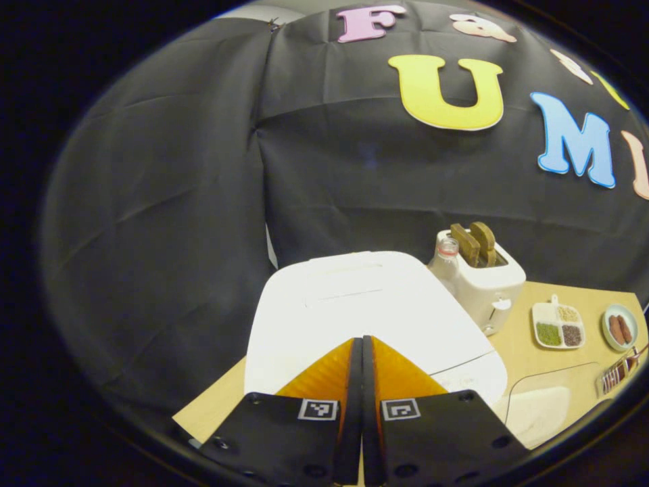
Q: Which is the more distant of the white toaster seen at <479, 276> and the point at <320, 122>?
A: The point at <320, 122>
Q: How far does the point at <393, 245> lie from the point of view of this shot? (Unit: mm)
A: About 697 mm
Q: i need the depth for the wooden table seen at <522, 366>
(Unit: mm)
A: About 212 mm
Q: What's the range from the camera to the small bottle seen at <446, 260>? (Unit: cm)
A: About 32.3 cm
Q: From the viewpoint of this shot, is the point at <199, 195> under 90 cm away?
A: Yes
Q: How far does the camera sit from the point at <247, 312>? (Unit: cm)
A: About 78.6 cm
